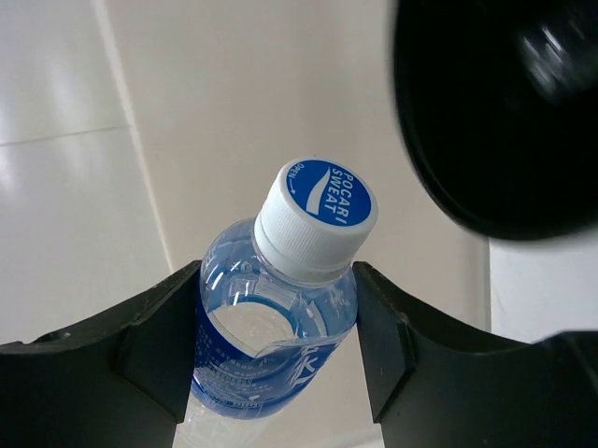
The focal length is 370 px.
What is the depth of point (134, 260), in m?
0.562
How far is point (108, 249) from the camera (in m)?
0.550
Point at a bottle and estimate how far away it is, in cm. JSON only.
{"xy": [280, 308], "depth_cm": 11.1}
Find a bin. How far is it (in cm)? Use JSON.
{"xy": [505, 121], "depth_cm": 31.7}
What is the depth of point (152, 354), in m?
0.088
